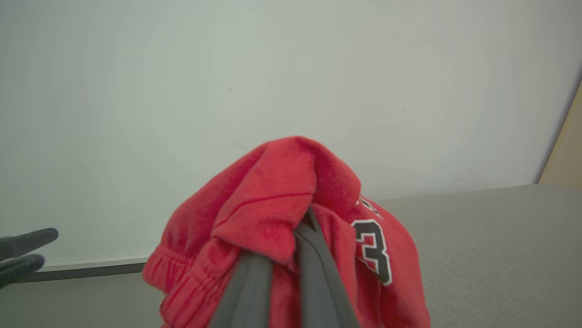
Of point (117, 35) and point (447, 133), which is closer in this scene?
point (117, 35)

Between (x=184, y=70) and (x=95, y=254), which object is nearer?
(x=184, y=70)

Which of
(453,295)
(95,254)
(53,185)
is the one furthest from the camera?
(95,254)

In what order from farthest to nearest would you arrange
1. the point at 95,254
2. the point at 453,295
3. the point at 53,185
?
1. the point at 95,254
2. the point at 53,185
3. the point at 453,295

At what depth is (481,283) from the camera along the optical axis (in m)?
0.288

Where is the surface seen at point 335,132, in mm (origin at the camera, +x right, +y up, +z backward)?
(141, 151, -694)

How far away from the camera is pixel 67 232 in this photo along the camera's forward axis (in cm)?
64.5

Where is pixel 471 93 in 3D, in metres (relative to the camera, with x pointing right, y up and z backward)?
(0.601, 0.289, -0.717)

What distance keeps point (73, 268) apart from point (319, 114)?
0.918m

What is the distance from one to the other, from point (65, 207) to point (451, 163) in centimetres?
126.7

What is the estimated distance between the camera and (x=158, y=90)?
22.06 inches

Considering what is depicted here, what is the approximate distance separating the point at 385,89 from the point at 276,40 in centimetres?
34.7

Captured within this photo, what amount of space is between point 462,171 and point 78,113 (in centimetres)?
123.6

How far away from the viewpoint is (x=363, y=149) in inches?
28.84

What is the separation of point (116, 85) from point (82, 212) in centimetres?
38.7

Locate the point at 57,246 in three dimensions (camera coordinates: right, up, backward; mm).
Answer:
(-715, -202, -648)

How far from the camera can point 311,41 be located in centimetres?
58.3

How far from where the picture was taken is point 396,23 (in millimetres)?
600

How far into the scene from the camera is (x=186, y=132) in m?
0.612

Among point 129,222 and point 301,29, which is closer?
point 301,29

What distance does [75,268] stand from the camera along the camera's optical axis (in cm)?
68.3

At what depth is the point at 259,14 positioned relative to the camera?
0.539 meters

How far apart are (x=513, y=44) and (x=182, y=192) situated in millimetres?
1156
